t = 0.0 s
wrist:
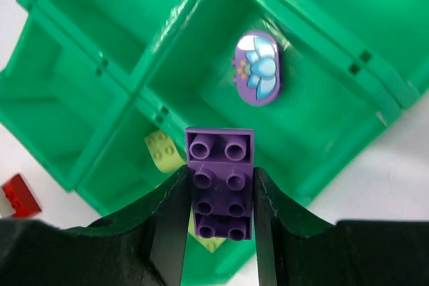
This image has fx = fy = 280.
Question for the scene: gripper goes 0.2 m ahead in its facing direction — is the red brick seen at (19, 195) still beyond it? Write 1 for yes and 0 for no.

0

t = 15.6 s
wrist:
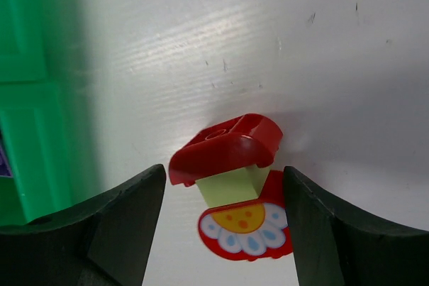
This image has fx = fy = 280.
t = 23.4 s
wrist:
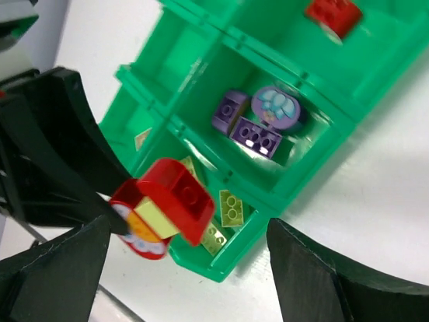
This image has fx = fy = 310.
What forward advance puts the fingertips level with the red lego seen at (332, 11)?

0.286 m

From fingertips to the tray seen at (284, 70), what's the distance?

0.225 m

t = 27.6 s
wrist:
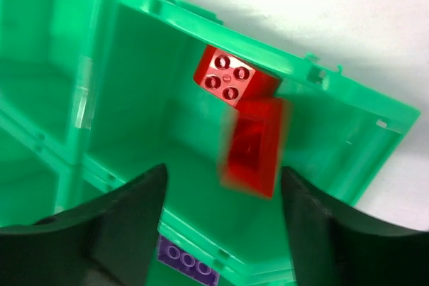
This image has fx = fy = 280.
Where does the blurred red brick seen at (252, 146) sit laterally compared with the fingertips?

0.018 m right

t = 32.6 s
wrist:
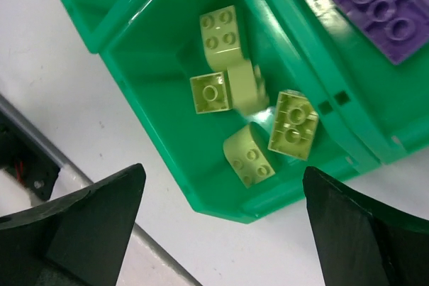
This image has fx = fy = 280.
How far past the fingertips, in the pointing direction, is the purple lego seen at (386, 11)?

0.088 m

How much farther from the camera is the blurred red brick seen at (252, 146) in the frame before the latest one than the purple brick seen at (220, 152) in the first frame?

0.051 m

